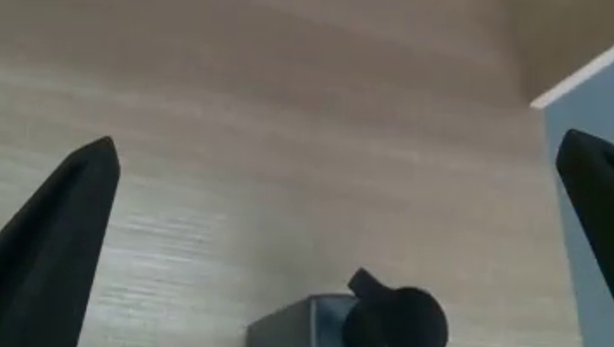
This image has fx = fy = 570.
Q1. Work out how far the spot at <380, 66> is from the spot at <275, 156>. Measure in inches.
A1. Around 5.1 in, point to point.

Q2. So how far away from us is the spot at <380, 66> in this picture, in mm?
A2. I'd estimate 449 mm.

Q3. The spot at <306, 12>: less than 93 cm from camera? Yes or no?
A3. Yes

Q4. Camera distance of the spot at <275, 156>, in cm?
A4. 37.8 cm or so.

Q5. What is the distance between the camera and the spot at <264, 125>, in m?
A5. That's 0.383 m.

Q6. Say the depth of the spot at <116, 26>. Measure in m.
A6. The camera is 0.367 m from the spot at <116, 26>.

